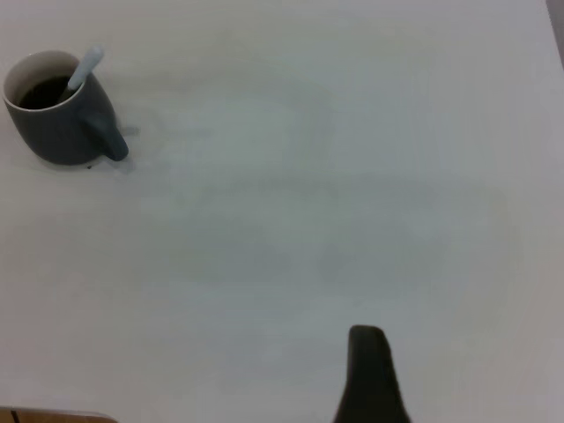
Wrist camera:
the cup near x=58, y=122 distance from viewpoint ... 523 millimeters
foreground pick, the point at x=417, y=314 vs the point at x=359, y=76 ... the point at x=417, y=314
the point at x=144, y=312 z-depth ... 496 millimeters
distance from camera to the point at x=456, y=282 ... 507 millimeters
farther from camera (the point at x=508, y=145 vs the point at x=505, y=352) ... the point at x=508, y=145
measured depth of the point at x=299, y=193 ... 558 millimeters
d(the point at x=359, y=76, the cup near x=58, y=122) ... 339 millimeters
